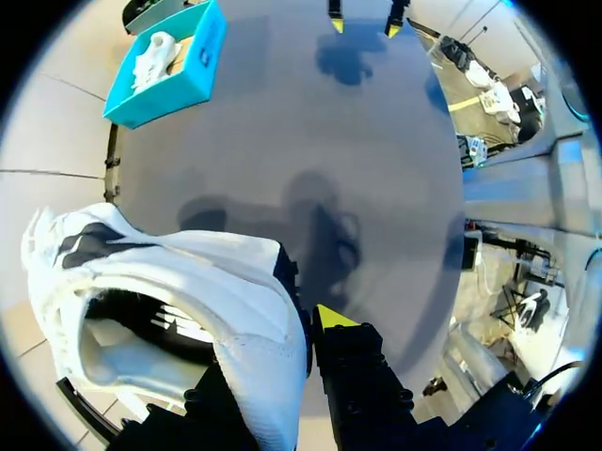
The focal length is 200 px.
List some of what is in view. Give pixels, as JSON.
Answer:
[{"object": "white shoe", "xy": [187, 282]}, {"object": "teal box", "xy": [193, 70]}]

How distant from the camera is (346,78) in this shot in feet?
1.214

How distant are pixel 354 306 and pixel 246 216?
310 mm

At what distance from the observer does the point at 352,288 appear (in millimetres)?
414

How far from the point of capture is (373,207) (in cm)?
39.7

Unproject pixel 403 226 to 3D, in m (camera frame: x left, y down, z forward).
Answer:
(-0.232, -0.007, 0.399)

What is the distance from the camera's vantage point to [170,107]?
0.359 metres

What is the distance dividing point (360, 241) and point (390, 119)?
29.6cm

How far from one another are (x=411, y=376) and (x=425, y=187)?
0.581m

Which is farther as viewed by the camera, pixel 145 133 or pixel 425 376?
pixel 425 376

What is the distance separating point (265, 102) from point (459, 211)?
1.793 feet

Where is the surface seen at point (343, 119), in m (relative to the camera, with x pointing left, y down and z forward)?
(-0.097, -0.242, 0.382)

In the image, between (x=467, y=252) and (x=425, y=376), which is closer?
(x=425, y=376)

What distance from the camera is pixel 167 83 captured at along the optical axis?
0.844 feet

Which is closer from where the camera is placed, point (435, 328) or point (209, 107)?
point (209, 107)

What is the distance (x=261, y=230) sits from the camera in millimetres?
407

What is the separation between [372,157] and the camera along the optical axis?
388mm

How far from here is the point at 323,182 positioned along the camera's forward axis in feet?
1.299
